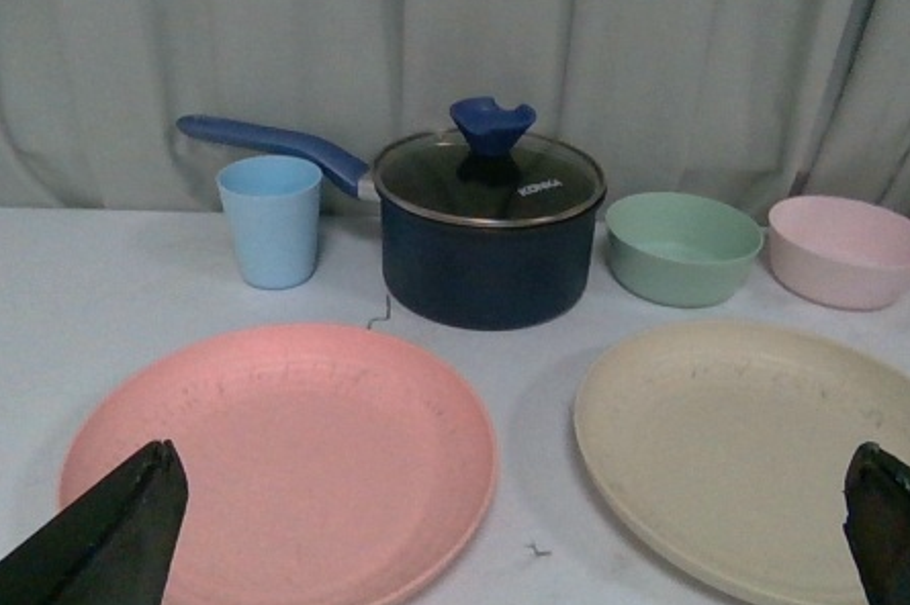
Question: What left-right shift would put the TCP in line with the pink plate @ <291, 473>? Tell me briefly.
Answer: About 8.1 centimetres left, I think.

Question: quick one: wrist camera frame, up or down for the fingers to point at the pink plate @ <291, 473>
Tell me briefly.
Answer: Nudge it down.

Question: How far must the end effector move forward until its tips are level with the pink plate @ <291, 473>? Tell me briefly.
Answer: Looks like 26.0 centimetres.

